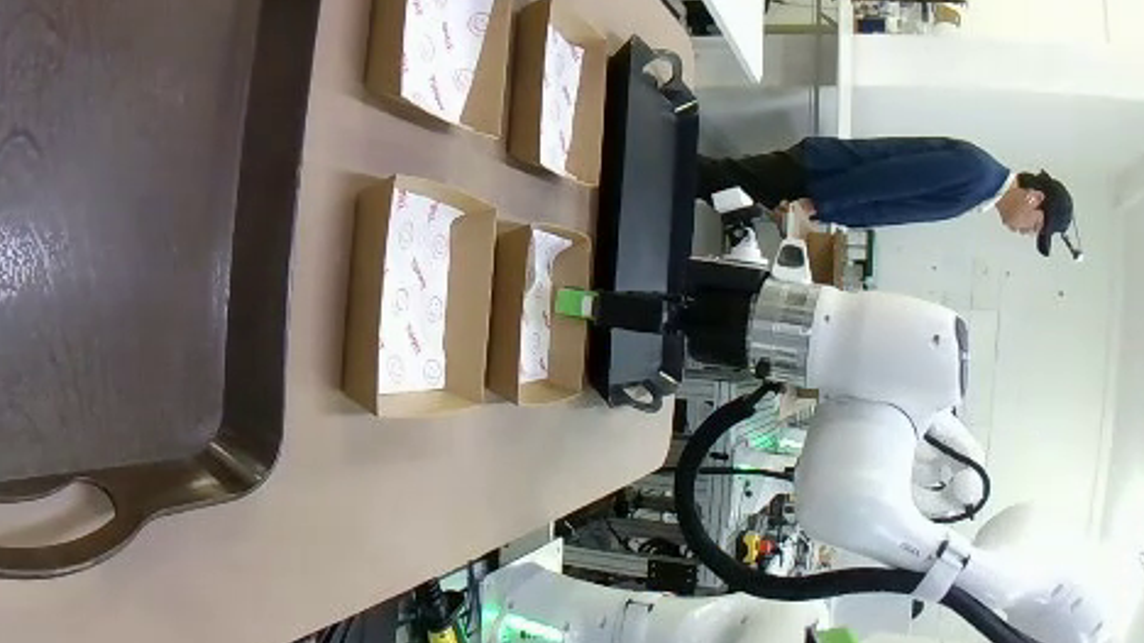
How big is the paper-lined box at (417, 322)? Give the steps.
Physical size ≈ 15.7 cm
Endpoints: (410, 413), (428, 182)
Size in pixels = √((428 − 410)² + (413 − 182)²) = 232 px
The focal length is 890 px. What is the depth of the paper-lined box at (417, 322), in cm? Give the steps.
Distance = focal length × physical size ÷ size in pixels = 890 × 15.7 ÷ 232 = 60.2 cm
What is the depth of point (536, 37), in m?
0.68
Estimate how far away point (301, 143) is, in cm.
42.2
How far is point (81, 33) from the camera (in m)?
0.31
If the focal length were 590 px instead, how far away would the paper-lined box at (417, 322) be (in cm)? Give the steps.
Distance = focal length × physical size ÷ size in pixels = 590 × 15.7 ÷ 232 = 39.9 cm
